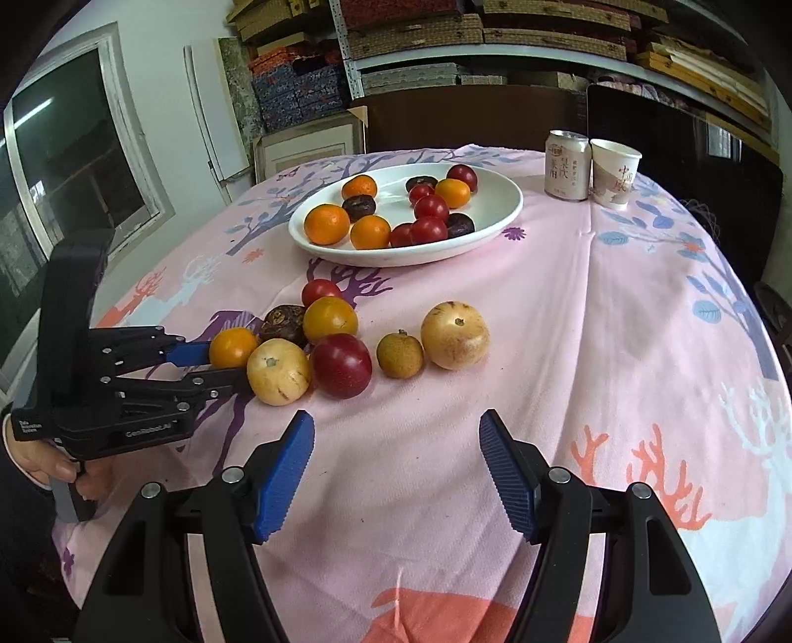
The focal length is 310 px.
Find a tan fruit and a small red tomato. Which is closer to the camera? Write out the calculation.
Tan fruit: at (400, 353), depth ~ 17.4 cm
Small red tomato: at (317, 289), depth ~ 22.4 cm
Depths: 17.4 < 22.4
Answer: tan fruit
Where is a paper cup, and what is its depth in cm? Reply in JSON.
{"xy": [614, 161], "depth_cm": 25.1}
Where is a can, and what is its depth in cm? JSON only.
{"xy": [568, 150], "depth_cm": 27.9}
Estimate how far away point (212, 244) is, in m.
0.401
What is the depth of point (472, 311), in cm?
17.6
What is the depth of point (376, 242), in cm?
25.4
